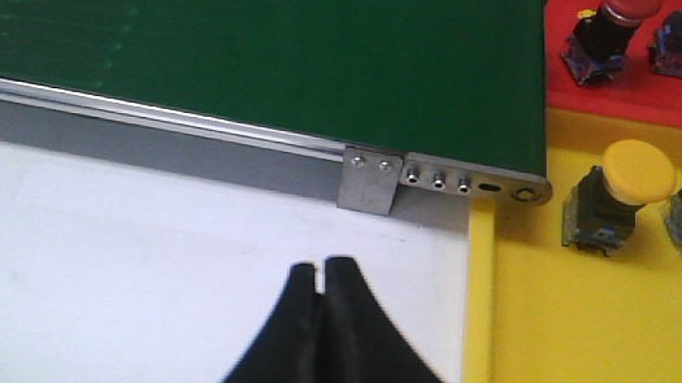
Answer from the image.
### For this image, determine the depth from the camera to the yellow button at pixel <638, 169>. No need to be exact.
Around 34 centimeters.

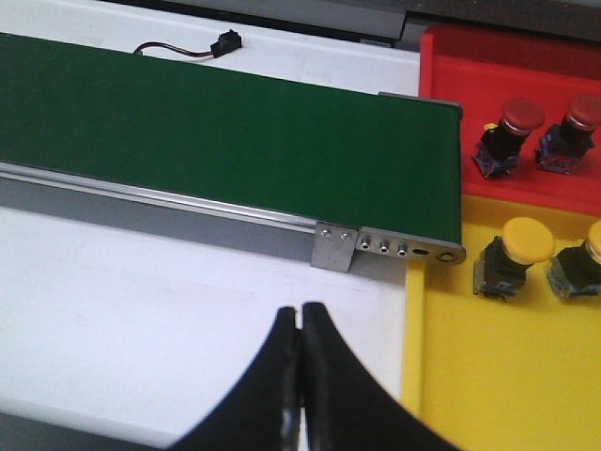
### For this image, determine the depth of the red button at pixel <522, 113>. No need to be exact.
Around 41 centimeters.

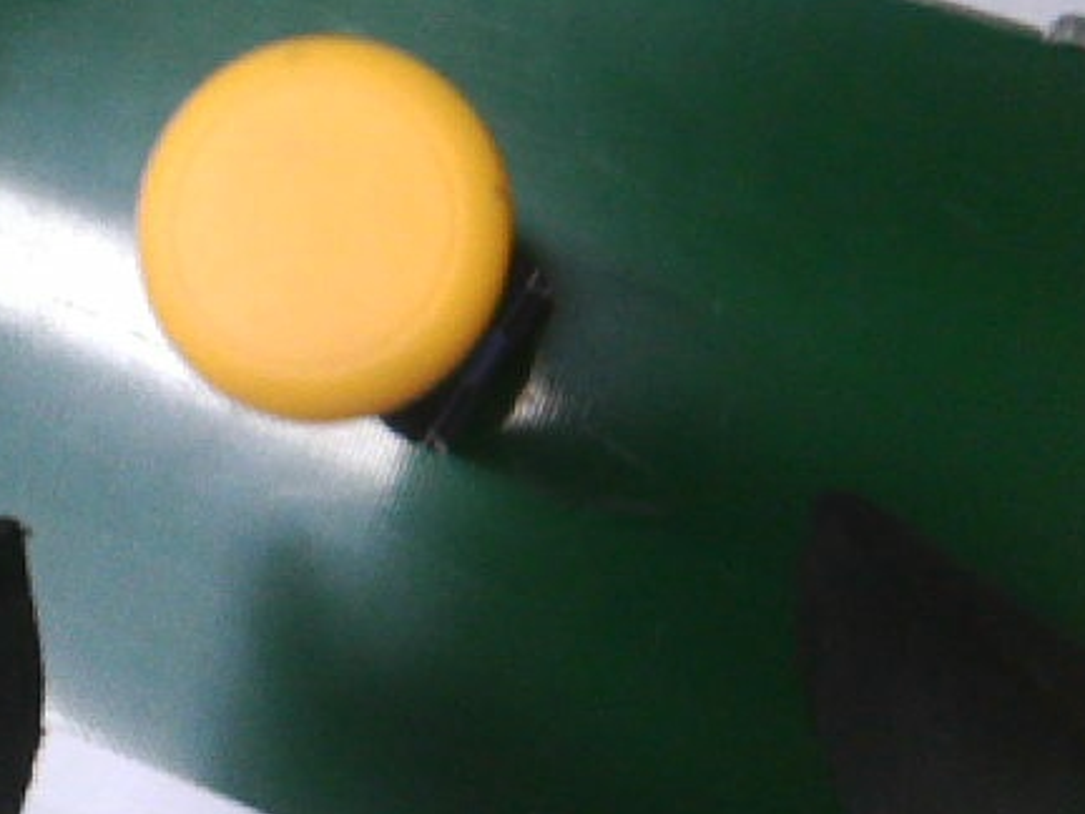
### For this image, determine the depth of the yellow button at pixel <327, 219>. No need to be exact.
Around 11 centimeters.

